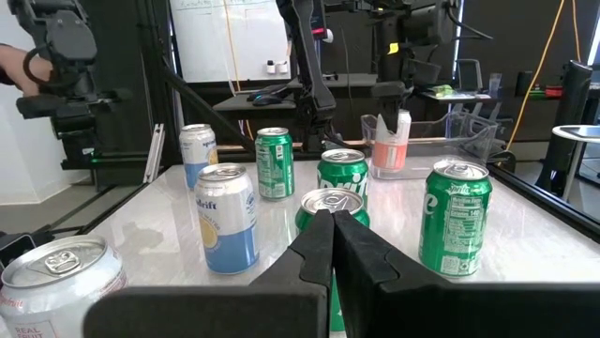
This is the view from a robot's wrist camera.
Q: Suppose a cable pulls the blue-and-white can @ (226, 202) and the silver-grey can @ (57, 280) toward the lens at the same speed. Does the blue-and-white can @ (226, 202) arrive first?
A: No
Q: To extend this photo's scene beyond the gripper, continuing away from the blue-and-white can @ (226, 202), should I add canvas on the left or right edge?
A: Right
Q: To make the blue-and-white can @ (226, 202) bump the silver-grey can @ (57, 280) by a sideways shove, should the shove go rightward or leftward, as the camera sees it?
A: Leftward
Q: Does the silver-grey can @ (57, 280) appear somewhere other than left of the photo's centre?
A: No
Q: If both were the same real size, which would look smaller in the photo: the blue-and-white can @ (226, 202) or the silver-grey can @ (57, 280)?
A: The blue-and-white can
